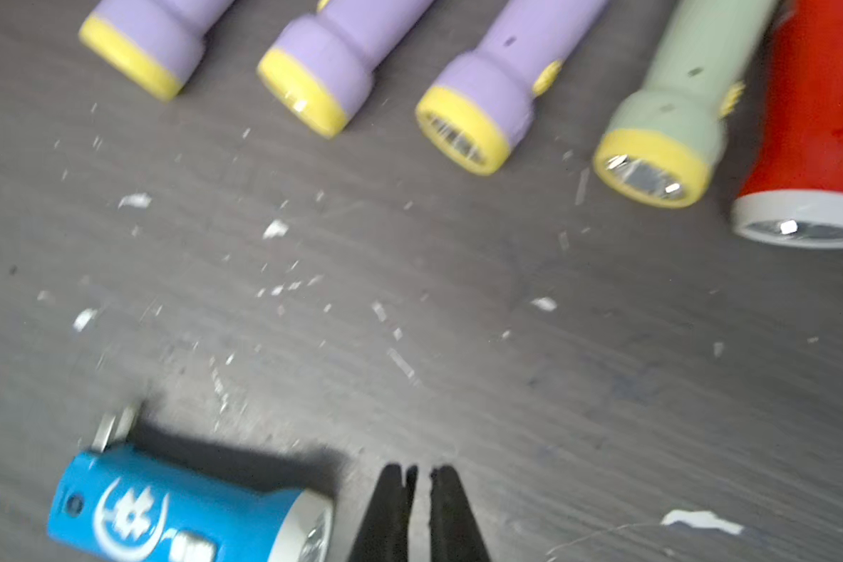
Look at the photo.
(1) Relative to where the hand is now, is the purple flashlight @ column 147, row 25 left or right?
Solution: Pretty sure it's left.
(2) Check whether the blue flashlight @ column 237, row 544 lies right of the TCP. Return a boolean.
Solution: False
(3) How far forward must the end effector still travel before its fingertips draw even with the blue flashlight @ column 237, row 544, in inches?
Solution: Estimated 2.0 in.
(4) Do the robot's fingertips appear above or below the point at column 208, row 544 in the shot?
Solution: The robot's fingertips appear above the point at column 208, row 544 in the shot.
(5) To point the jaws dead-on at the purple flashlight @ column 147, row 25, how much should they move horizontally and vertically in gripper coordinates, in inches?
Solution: It's 5.0 in left and 2.5 in up.
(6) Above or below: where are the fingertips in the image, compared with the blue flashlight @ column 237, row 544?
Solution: The fingertips appear above the blue flashlight @ column 237, row 544 in the image.
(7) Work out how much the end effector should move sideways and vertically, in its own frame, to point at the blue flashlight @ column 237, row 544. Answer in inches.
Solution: Move 3.0 in left and 4.1 in down.
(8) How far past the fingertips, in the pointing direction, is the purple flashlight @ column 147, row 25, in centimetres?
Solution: Still 16.1 cm.
